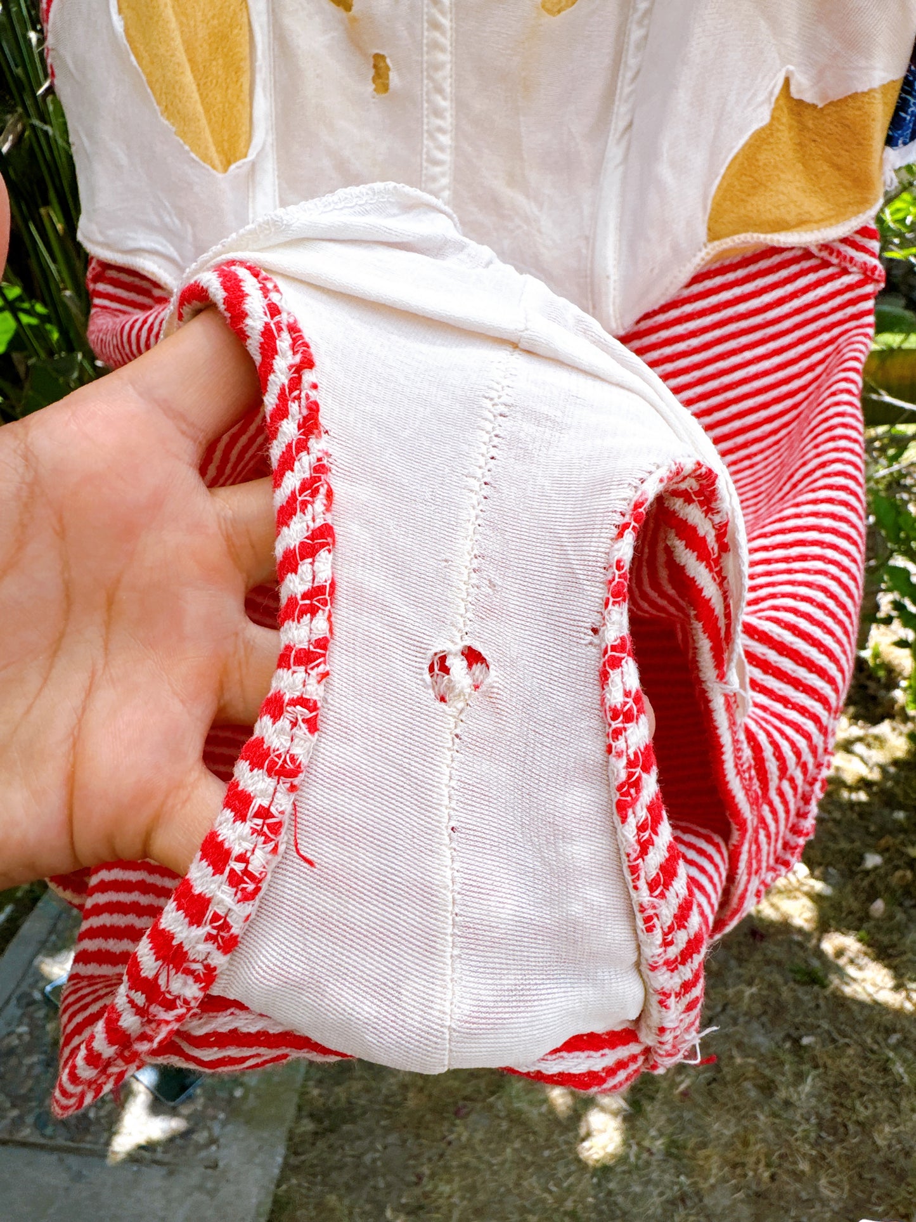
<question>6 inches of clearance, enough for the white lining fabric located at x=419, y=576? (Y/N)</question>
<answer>Y.</answer>
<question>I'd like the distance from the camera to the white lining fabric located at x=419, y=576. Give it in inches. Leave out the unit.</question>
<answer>9.9</answer>
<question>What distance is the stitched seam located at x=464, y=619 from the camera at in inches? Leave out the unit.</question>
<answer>9.8</answer>
